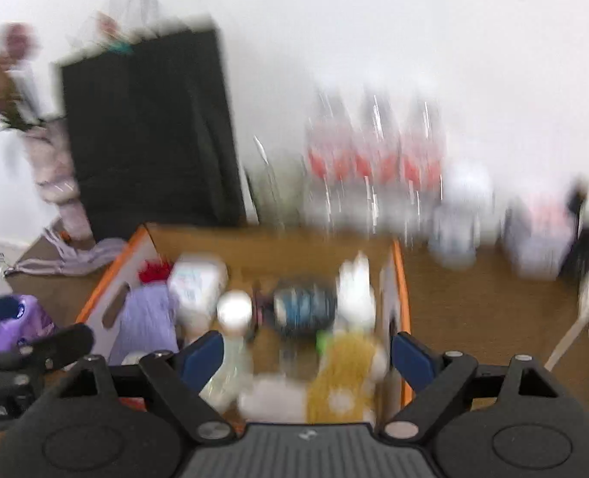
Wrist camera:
Operator: Camera-to-pixel x=197, y=292 range?
Robot: Approximately 13.6 inches.
Operator: Which of these is closer to the viewer: pixel x=402, y=229 or pixel x=180, y=26?
Robot: The nearer one is pixel x=180, y=26.
Operator: How much further away from here is pixel x=462, y=30 than pixel x=388, y=458?
Robot: by 10.4 inches
Operator: Guess how far pixel x=80, y=197 is from the lens.
Robot: About 17.3 inches.
Operator: I want to know how far pixel x=529, y=260 is from the camera.
Robot: About 15.7 inches from the camera.
